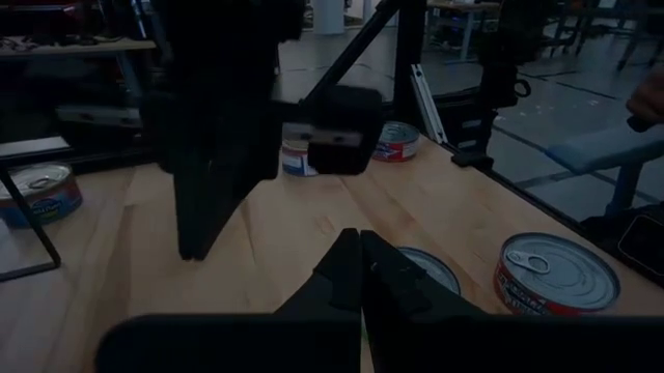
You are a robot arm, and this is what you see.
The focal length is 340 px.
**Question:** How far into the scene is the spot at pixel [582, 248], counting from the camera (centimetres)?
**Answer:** roughly 29.6cm

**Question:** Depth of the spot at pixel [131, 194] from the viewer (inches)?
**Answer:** roughly 17.6in

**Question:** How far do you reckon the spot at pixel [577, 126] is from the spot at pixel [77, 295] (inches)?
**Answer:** roughly 139.7in

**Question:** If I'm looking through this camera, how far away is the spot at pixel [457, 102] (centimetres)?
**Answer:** roughly 70.2cm

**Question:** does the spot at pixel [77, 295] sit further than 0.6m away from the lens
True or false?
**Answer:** false

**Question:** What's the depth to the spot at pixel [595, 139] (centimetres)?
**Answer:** roughly 74.2cm

